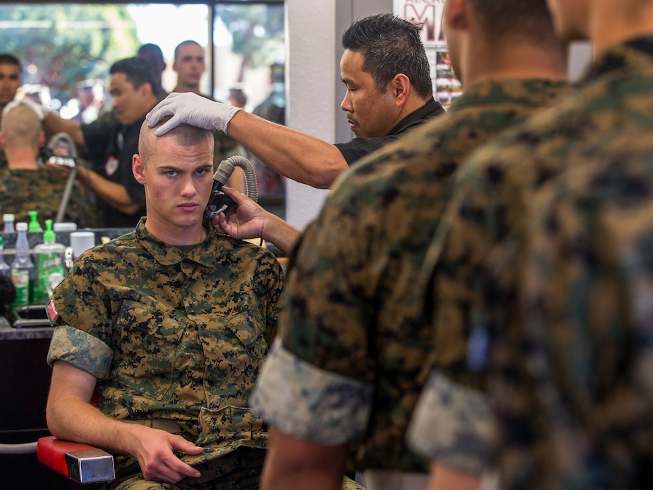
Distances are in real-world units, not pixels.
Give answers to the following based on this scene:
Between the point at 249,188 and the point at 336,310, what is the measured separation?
66.1 inches

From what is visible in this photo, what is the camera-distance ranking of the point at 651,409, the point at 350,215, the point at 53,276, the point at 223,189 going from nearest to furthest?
the point at 651,409 → the point at 350,215 → the point at 223,189 → the point at 53,276

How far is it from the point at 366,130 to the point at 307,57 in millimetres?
1102

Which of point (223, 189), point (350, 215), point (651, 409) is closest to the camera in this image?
point (651, 409)

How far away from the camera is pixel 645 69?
0.77 m

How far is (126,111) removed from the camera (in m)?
3.99

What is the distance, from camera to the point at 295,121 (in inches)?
145

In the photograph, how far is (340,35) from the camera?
3621 millimetres

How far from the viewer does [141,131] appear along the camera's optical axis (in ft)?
8.30

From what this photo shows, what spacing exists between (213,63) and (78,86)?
2.21ft

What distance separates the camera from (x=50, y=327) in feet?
10.1

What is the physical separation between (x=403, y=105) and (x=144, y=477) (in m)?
1.31

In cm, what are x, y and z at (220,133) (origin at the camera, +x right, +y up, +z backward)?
(-50, 53, -408)

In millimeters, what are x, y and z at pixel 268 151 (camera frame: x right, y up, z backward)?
(-159, 256, -2364)

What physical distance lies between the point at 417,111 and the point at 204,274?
805mm

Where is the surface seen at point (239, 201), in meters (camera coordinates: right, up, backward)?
(-0.25, 0.13, -2.49)

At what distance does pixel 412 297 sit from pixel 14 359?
93.1 inches

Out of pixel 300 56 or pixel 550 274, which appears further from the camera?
pixel 300 56

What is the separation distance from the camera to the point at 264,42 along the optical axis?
451cm

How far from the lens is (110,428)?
7.06 ft

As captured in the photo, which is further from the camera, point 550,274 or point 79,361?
point 79,361

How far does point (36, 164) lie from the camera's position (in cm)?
384

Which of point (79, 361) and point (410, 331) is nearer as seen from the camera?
point (410, 331)
